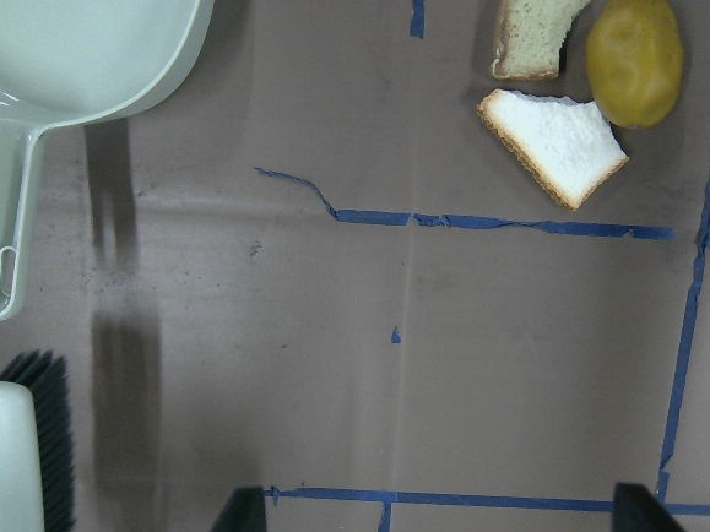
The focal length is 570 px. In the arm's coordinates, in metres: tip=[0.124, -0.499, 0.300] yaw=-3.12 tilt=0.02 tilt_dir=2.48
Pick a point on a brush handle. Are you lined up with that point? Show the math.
Brush handle: at (20, 462)
Where the gripper would land: (404, 318)
Gap right in the image ≈ -0.211 m
Gap up in the image ≈ -0.043 m
Image right, in the arm's axes = (cos(yaw), sin(yaw)) = (cos(-3.12), sin(-3.12)) = (-1.000, -0.022)
Image up, in the arm's axes = (-sin(yaw), cos(yaw)) = (0.022, -1.000)
Move = gap right × image right + gap up × image up = -0.211 × (-1.000, -0.022) + (-0.043) × (0.022, -1.000) = (0.210, 0.048) m
Goal = tip + move = (0.124, -0.499) + (0.210, 0.048) = (0.334, -0.451) m
Distance to move = √(0.210² + 0.048²) = 0.215 m
Lined up (within 0.02 m)? 0.215 ≥ 0.02, so no
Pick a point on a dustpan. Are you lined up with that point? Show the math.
Dustpan: at (82, 61)
Where the gripper would land: (404, 318)
Gap right in the image ≈ -0.236 m
Gap up in the image ≈ 0.203 m
Image right, in the arm's axes = (cos(yaw), sin(yaw)) = (cos(-3.12), sin(-3.12)) = (-1.000, -0.022)
Image up, in the arm's axes = (-sin(yaw), cos(yaw)) = (0.022, -1.000)
Move = gap right × image right + gap up × image up = -0.236 × (-1.000, -0.022) + 0.203 × (0.022, -1.000) = (0.240, -0.198) m
Goal = tip + move = (0.124, -0.499) + (0.240, -0.198) = (0.364, -0.697) m
Distance to move = √(0.240² + (-0.198)²) = 0.311 m
Lined up (within 0.02 m)? 0.311 ≥ 0.02, so no
